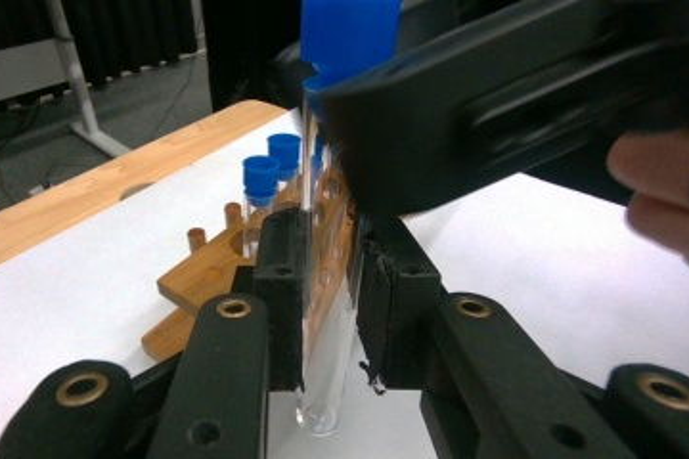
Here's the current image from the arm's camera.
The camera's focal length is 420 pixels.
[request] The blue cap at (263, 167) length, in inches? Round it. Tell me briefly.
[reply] End to end, the blue cap at (263, 167) spans about 1 in.
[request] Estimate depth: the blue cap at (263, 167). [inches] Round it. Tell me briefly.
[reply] The z-distance from the camera to the blue cap at (263, 167) is 7 in.
